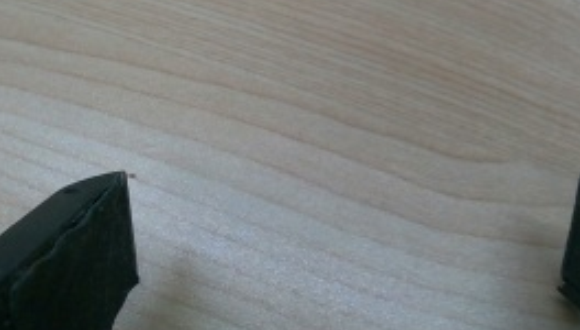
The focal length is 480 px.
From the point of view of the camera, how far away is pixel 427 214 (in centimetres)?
11.0

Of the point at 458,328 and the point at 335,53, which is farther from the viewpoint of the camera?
the point at 335,53

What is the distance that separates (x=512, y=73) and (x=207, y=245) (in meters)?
0.09

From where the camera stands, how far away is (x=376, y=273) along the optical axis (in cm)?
10.4

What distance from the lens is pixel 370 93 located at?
125mm

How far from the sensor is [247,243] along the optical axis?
11.0 centimetres

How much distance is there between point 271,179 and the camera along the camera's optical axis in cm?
11.6

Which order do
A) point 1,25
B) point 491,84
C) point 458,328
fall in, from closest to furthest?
1. point 458,328
2. point 491,84
3. point 1,25

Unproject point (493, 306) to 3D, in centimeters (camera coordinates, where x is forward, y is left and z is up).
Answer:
(10.0, -4.3, -3.0)

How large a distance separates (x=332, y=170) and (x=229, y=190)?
0.03 meters

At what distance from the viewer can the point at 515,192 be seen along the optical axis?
0.361 ft

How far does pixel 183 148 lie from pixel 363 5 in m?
0.07

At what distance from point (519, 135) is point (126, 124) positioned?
10.0 cm

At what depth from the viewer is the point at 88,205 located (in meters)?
0.08

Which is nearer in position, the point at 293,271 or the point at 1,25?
the point at 293,271

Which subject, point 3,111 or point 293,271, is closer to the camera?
point 293,271

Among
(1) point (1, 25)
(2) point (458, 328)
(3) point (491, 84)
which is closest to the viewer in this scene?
(2) point (458, 328)

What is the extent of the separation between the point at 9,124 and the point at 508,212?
0.422ft

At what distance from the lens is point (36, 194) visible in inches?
4.71

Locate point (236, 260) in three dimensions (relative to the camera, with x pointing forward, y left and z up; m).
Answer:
(0.108, 0.012, -0.022)

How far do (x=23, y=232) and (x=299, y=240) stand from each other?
58 millimetres

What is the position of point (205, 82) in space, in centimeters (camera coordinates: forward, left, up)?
(13.0, 2.3, 2.2)

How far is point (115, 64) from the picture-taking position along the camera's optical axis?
135 millimetres
